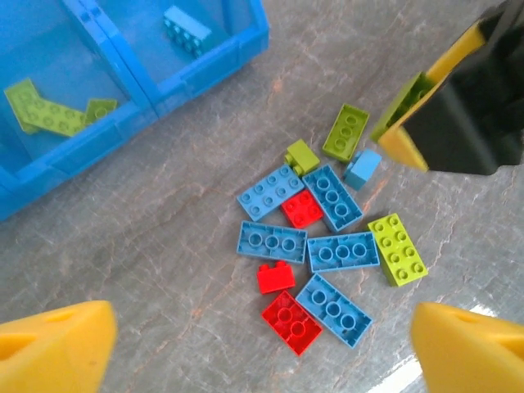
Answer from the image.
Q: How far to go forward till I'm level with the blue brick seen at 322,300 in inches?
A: 6.1 inches
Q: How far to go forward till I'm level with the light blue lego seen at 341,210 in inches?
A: 8.6 inches
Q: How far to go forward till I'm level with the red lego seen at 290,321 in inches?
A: 5.5 inches
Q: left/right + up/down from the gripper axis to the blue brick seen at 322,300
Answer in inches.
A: 2.2 inches to the right; 5.5 inches down
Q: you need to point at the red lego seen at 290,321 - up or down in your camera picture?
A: down
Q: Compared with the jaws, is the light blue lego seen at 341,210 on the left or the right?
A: right
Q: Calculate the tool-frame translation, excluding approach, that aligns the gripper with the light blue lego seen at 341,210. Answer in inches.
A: 3.1 inches to the right; 3.2 inches down
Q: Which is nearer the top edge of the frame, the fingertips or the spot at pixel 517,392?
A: the fingertips
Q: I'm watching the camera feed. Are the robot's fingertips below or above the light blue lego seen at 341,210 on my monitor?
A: below
